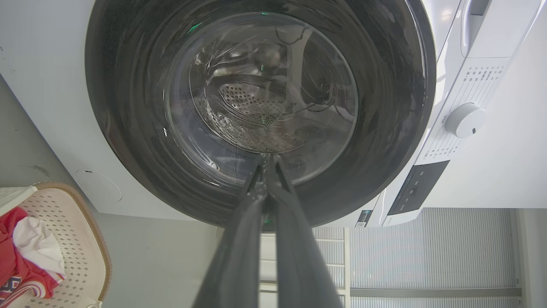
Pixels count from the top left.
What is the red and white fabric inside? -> The red and white fabric is in a light-coloured basket with holes in its sides.
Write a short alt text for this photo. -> A robot gripper points at the round door of a white washing machine, with a basket of clothes nearby.
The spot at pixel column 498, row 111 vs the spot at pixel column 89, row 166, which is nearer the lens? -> That would be the spot at pixel column 498, row 111.
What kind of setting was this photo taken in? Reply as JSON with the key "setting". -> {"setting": "laundry area"}
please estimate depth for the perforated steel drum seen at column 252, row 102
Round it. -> 38 centimetres or so.
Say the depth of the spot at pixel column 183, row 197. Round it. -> About 40 centimetres.
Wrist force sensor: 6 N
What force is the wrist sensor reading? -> 6 N
